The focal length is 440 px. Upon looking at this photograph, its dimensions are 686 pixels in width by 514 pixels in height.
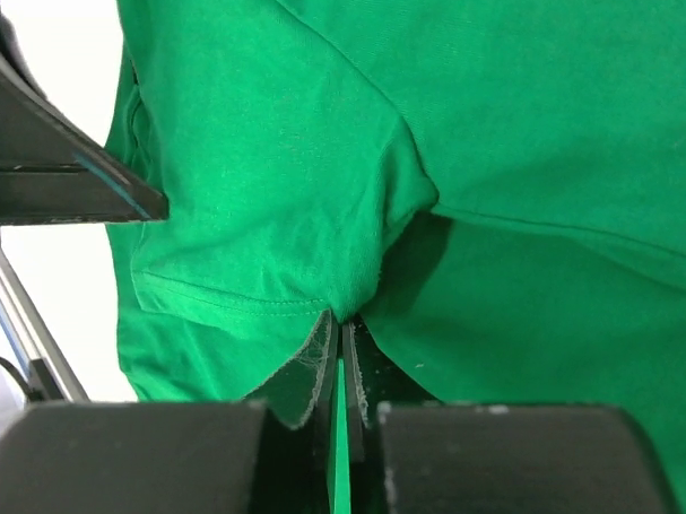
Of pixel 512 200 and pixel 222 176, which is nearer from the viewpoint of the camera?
pixel 512 200

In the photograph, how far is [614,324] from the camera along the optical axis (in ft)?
0.348

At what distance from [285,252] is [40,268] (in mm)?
366

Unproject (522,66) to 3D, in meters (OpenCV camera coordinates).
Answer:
(0.045, -0.048, 0.109)

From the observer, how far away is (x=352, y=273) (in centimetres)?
13.9

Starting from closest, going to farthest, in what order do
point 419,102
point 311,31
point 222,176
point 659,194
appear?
point 659,194 → point 419,102 → point 311,31 → point 222,176

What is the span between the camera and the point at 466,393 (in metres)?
0.135

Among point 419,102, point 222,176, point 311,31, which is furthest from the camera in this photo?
point 222,176

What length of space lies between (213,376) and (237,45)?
5.97 inches

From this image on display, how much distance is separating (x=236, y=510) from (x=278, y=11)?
6.58 inches

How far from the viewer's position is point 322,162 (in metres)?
0.154

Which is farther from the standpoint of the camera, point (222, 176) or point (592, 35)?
point (222, 176)

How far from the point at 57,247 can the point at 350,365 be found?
37.3cm

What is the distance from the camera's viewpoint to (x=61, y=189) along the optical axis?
192mm

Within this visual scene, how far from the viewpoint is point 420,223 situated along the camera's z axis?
13.5cm

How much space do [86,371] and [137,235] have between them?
17.5 centimetres

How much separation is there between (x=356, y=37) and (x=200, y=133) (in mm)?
93

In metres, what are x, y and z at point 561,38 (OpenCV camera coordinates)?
(0.052, -0.052, 0.104)

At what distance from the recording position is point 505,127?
0.111 m

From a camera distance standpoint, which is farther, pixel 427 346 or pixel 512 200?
pixel 427 346

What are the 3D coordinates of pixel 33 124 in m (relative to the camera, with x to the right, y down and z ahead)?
(-0.129, -0.055, 0.184)

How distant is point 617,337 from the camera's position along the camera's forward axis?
0.106 m

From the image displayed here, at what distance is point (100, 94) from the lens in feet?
0.945
